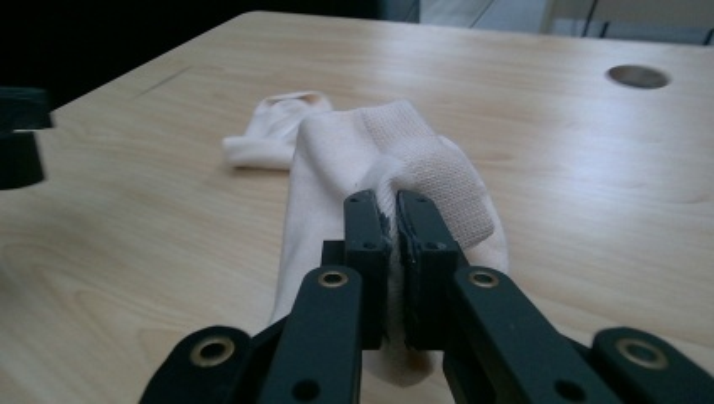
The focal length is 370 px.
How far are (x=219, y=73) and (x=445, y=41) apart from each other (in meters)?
0.272

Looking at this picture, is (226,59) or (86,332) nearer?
(86,332)

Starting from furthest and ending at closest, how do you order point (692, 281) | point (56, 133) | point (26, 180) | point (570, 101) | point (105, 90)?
point (105, 90)
point (56, 133)
point (570, 101)
point (692, 281)
point (26, 180)

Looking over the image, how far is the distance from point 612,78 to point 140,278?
426 mm

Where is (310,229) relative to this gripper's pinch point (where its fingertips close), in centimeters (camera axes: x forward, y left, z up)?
(0.0, 2.3, -0.2)

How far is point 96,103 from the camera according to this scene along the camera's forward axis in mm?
407

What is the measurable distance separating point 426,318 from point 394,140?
0.053 metres

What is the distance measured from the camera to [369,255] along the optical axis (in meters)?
0.069

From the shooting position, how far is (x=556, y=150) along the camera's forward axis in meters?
0.273

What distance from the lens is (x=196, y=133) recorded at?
34.0cm

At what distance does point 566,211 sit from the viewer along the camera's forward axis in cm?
23.1

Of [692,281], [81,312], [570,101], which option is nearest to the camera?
[692,281]

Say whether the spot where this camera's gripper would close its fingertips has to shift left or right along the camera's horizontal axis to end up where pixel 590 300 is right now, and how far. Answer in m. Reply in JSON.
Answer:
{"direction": "right", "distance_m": 0.111}

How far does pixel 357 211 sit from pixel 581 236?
7.43 inches

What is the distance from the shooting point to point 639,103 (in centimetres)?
30.9

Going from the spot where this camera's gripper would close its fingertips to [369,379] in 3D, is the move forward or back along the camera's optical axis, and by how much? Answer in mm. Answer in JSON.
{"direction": "forward", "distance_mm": 56}

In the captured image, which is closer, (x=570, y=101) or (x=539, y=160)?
(x=539, y=160)

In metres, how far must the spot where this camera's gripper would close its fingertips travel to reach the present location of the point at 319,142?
0.032

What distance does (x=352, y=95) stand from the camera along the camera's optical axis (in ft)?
1.196

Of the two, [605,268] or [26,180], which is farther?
[605,268]

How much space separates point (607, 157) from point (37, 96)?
1.224 feet

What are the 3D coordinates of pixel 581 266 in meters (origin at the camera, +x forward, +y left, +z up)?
(0.201, -0.124, -0.036)

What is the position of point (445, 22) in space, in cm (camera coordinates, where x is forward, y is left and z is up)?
(211.6, -51.7, 103.9)

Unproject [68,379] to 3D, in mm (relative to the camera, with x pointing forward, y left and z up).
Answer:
(182, 144, -89)

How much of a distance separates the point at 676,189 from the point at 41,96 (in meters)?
0.398

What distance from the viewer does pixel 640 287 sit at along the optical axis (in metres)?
0.189

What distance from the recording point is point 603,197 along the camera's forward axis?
0.235 metres
